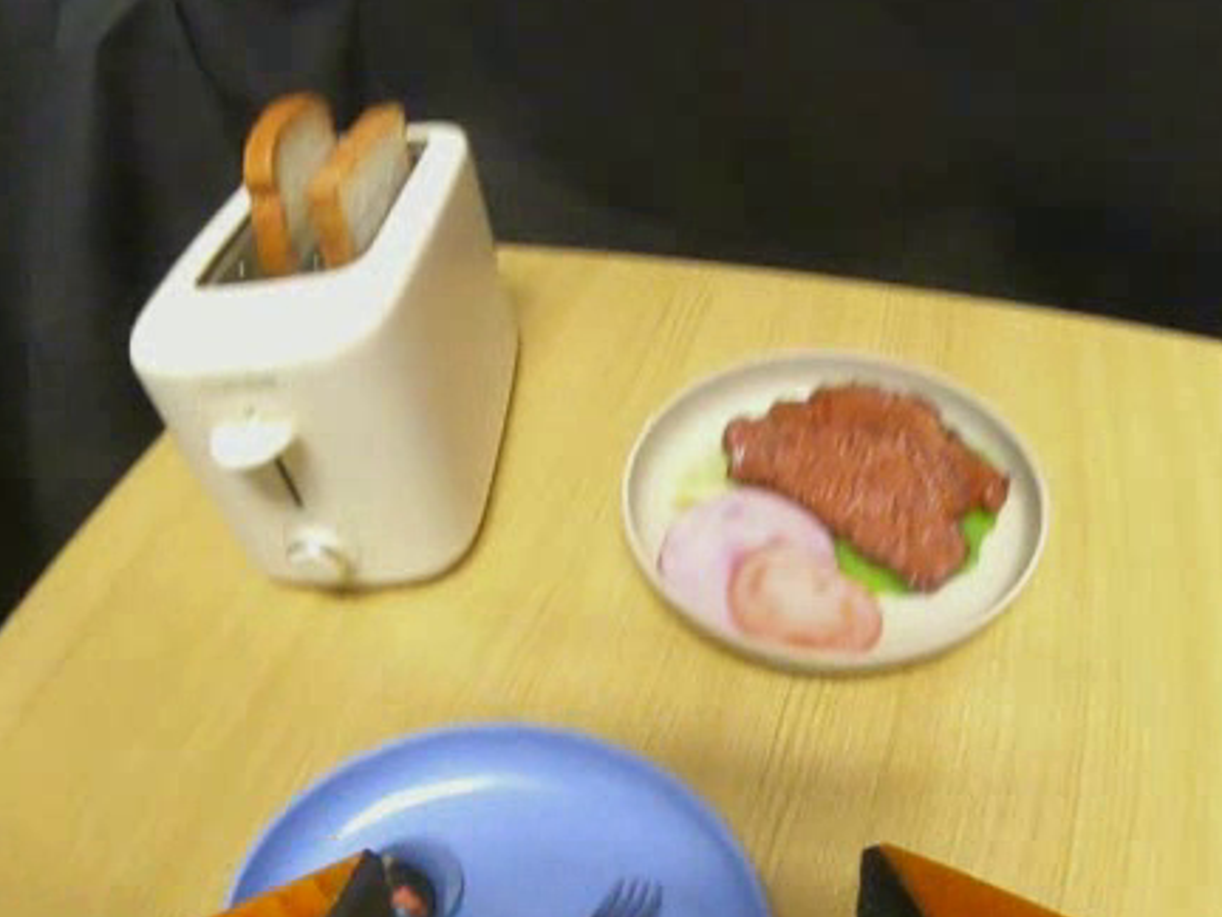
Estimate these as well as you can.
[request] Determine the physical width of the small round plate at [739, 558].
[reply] 20.7 centimeters
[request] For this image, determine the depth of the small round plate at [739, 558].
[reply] 41.6 centimeters
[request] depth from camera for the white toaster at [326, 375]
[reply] 33.1 centimeters
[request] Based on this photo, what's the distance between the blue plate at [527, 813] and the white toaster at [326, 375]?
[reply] 20.6 centimeters
